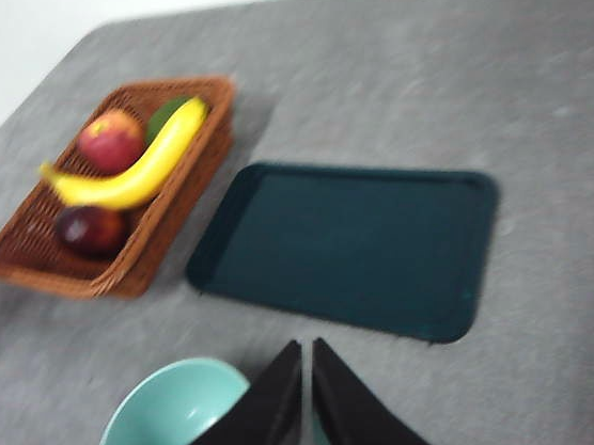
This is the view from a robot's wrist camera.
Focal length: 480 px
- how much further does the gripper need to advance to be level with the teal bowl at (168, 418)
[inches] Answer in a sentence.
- Along where the gripper points, the separation between its tips and the teal bowl at (168, 418) is 7.4 in.
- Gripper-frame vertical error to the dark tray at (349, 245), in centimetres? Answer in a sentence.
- In the tool frame, the vertical correction needed to align with the dark tray at (349, 245) is 8.8 cm down.
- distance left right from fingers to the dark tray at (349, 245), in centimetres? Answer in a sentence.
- Centering the tool tip on the dark tray at (349, 245) calls for a sideways translation of 4.0 cm right.
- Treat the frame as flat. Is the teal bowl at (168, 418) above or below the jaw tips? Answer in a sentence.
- The teal bowl at (168, 418) appears below the jaw tips in the frame.
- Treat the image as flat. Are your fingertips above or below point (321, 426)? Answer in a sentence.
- The fingertips appear above point (321, 426) in the image.
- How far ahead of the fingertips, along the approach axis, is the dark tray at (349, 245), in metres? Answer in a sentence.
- Only counting the approach direction, the dark tray at (349, 245) is forward of the fingertip plane by 0.293 m.
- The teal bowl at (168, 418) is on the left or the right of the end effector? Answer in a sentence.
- From the hand's current position, the teal bowl at (168, 418) is to the left.
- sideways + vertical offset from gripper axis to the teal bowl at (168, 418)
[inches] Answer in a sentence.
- The sideways and vertical offset from the gripper's axis to the teal bowl at (168, 418) is 4.1 in left and 7.4 in down.
